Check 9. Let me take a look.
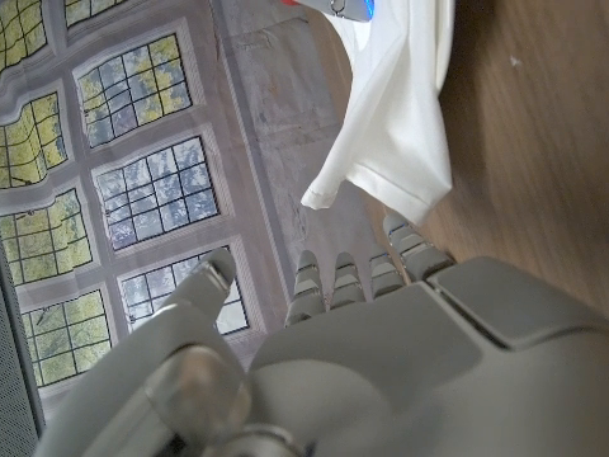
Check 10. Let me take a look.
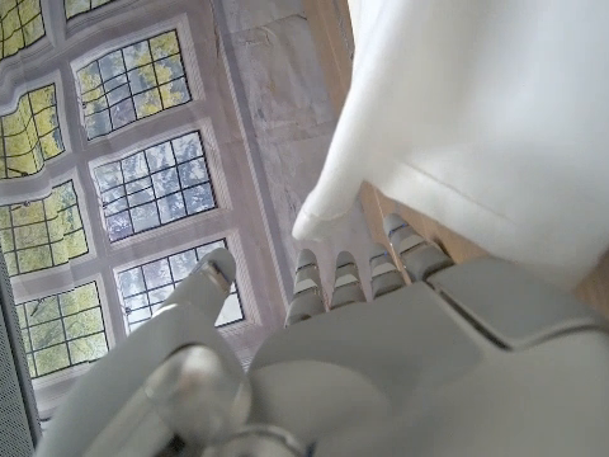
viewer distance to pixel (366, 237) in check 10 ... 590 mm.
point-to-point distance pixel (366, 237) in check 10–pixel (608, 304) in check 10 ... 487 mm.
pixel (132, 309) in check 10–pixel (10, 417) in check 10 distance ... 920 mm.
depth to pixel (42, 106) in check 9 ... 688 mm.
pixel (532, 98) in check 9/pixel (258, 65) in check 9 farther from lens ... Pixel (258, 65) in check 9.
